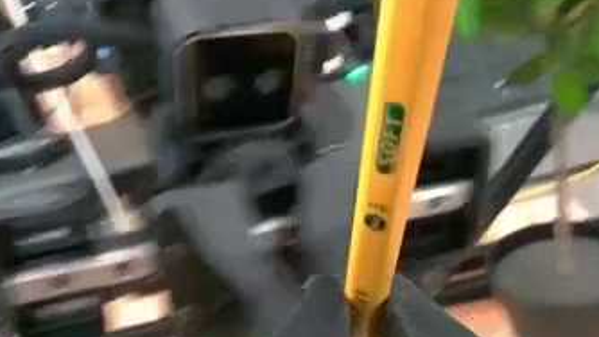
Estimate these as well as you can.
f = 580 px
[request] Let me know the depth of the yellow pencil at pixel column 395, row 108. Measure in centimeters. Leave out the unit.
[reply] 7.0
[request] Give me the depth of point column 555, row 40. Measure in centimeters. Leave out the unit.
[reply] 35.5
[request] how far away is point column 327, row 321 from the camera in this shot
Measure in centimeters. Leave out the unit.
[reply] 8.1
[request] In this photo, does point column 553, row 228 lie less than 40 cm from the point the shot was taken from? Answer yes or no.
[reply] No.
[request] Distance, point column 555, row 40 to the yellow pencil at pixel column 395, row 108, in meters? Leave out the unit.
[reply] 0.327
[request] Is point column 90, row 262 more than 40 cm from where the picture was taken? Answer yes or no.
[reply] No.
